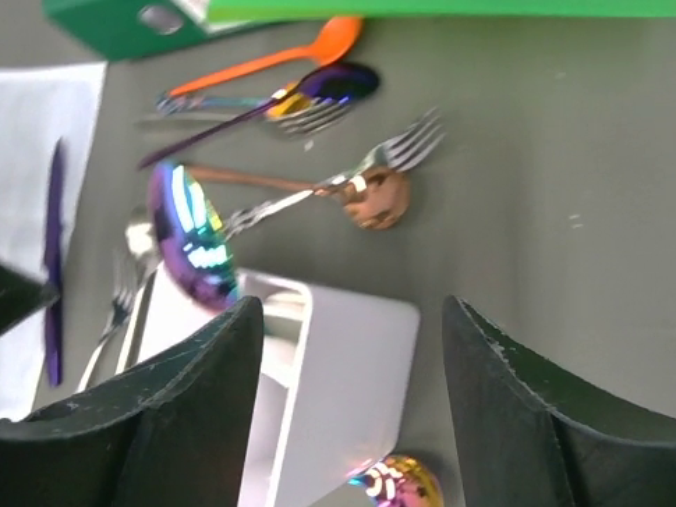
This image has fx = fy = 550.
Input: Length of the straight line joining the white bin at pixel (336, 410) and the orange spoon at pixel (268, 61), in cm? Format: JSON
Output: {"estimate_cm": 26.7}
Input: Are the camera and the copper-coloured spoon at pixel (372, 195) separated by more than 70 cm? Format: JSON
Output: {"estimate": false}
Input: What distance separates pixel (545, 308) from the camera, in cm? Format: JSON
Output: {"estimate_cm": 29.5}
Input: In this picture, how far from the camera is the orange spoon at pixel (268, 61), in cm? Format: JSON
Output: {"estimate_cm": 39.9}
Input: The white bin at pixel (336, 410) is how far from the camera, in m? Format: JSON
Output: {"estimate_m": 0.241}
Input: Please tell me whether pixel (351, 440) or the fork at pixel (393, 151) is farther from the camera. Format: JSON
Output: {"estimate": "fork at pixel (393, 151)"}
